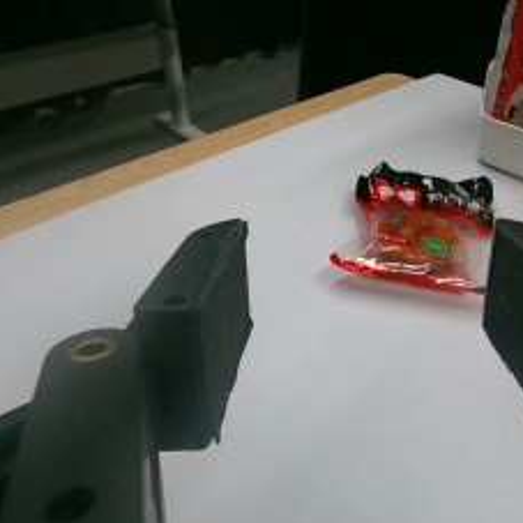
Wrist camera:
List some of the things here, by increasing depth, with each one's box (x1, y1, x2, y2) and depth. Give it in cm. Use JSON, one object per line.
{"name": "red snack packet", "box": [329, 207, 479, 293], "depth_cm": 35.3}
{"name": "red plastic package", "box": [329, 164, 493, 293], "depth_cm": 36.9}
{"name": "red snack packet", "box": [355, 161, 493, 235], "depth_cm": 42.5}

